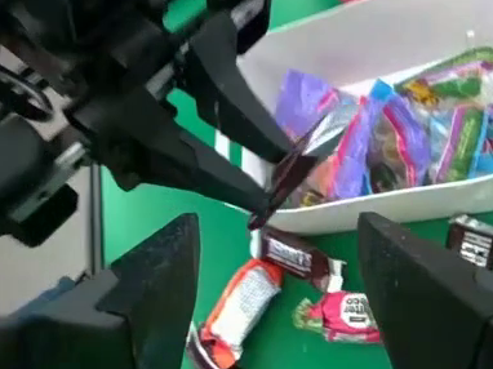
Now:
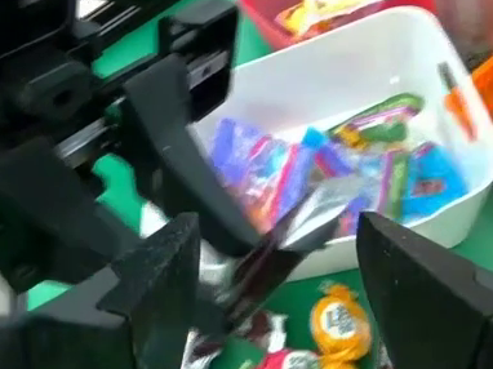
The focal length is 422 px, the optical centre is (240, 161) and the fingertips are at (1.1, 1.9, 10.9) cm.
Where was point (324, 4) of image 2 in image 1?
out of view
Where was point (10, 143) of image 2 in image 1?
[117, 89]
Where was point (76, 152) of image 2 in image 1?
[159, 91]
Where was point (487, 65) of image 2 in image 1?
out of view
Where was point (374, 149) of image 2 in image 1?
[445, 104]
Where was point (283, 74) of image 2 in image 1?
[353, 27]
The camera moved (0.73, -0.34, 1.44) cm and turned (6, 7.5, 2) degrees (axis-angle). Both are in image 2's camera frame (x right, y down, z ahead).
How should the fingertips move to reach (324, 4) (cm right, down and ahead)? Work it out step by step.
In image 1: out of view, so can't triangulate
Depth by eye ≈ 32.2 cm
Right of the camera ≈ 6.5 cm
Down from the camera ≈ -12.1 cm
Offset = (right, down, depth) - fingertips = (6.5, -12.1, 32.2) - (1.1, 1.9, 10.9) = (5.4, -14.0, 21.3) cm
Would the fingertips close on that exact spot? no
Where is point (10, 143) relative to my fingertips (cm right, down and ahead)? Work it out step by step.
In image 1: (117, 89)
Lens distortion: small
Corrected for the turn = (117, 89) rotated by (-6, -7.5, -2) degrees = (54, 137)
Parallax in x = 54 - 10 = 44 px
Pixels from centre = 54 - 240 = -186 px
Depth = (focal length * move right - pixels from centre * move ahead) / parallax = (422 * 0.73 - (-186) * 1.44) / 44 = (308.06 - (-267.84)) / 44 = 575.9 / 44 = 13.1 cm
Right of the camera = (x - centre x) * depth / focal length = (10 - 240) * 13.1 / 422 = -7.1 cm
Down from the camera = (y - centre y) * depth / focal length = (143 - 161) * 13.1 / 422 = -0.6 cm
Offset = (right, down, depth) - fingertips = (-7.1, -0.6, 13.1) - (1.1, 1.9, 10.9) = (-8.2, -2.5, 2.2) cm
Would the fingertips close on that exact spot? no
